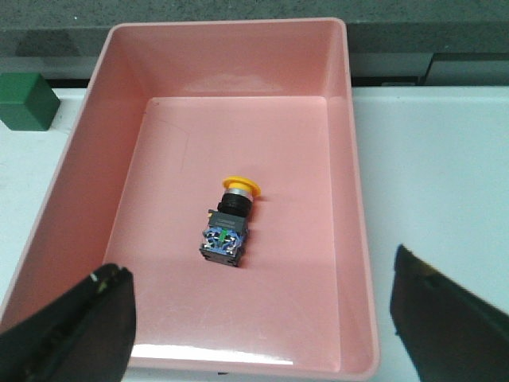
the pink bin at [193, 103] left or right of hand = left
remaining gripper advance to the pink bin at [193, 103] = 37.5 centimeters
